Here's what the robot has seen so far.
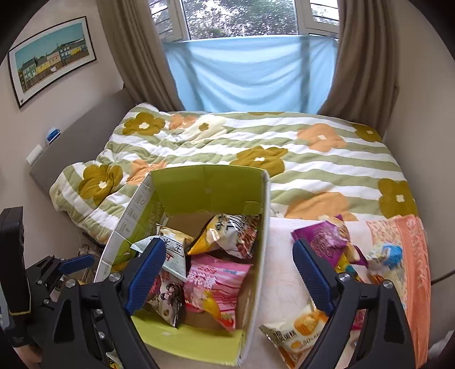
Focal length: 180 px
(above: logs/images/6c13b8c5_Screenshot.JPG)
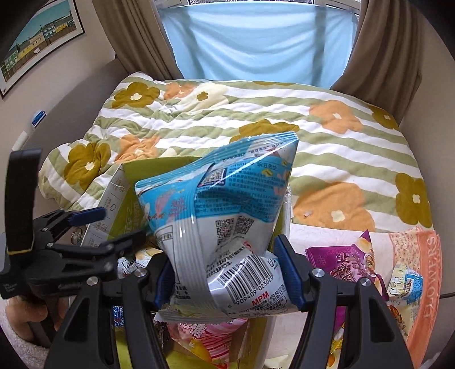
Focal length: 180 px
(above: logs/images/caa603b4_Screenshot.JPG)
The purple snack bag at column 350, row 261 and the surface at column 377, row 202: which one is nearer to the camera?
Pretty sure it's the purple snack bag at column 350, row 261.
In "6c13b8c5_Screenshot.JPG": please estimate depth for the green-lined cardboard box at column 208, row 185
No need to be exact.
Depth: 354 millimeters.
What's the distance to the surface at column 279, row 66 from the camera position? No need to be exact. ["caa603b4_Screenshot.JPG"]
Approximately 950 millimeters.
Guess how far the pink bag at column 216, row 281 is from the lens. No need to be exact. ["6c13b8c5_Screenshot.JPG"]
That's 222 millimeters.
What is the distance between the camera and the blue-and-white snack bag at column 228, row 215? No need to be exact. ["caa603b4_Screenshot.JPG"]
It's roughly 80 millimeters from the lens.
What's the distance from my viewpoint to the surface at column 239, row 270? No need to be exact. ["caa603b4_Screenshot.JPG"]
The surface at column 239, row 270 sits about 77 millimeters away.
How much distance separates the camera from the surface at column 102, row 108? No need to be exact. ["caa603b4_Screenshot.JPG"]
Approximately 748 millimeters.
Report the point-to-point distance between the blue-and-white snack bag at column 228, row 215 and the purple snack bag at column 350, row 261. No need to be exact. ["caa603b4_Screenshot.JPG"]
Looks like 199 millimeters.
